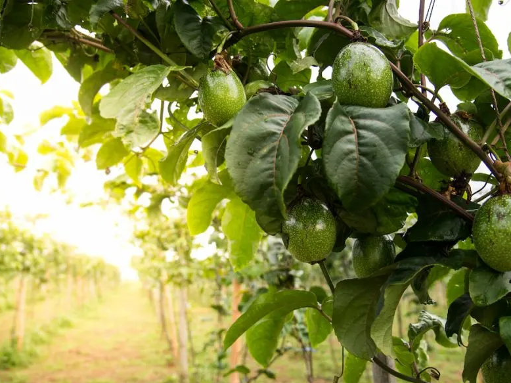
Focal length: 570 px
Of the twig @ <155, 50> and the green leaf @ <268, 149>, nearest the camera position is the green leaf.
